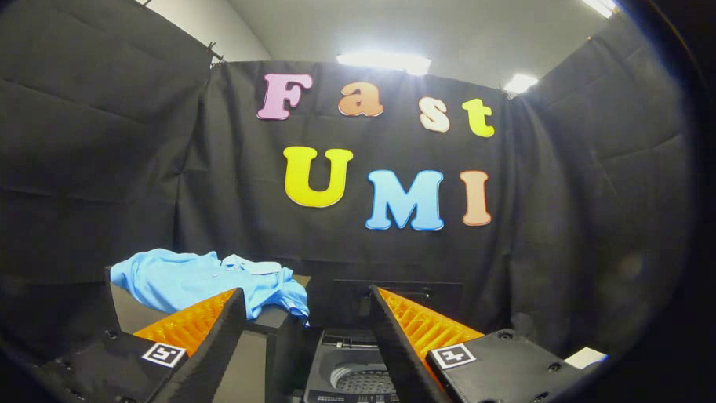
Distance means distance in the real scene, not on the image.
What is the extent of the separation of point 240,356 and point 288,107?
46.94 inches

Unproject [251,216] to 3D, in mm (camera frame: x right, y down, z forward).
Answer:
(-458, 78, 1026)

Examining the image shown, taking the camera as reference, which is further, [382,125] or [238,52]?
[238,52]

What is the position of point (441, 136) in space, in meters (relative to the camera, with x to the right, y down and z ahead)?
(0.434, -0.364, 1.199)

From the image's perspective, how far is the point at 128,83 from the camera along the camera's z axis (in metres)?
0.527

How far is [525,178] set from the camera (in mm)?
1105

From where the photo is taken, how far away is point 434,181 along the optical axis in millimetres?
1158

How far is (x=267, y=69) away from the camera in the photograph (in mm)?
1139

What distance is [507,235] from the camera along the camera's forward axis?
3.639 ft

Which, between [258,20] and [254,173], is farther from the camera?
[258,20]

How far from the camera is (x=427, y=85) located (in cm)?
125.4

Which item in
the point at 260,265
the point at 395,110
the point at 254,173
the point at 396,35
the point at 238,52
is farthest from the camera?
the point at 396,35

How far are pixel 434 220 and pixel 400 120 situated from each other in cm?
58.2

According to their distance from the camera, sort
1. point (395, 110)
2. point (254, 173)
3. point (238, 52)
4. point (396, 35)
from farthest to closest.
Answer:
point (396, 35)
point (238, 52)
point (395, 110)
point (254, 173)

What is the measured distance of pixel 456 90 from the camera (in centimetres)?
126.7

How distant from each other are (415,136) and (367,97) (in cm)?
34.0

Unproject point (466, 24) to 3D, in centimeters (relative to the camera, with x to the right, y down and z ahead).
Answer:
(111.4, -178.2, 156.8)

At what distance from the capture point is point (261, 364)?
0.932ft

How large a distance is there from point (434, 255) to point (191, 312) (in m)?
1.126

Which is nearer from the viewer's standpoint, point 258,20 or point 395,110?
point 395,110

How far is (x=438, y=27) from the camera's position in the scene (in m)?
1.699

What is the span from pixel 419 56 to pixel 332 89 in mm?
1739

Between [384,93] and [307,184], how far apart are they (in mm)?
689
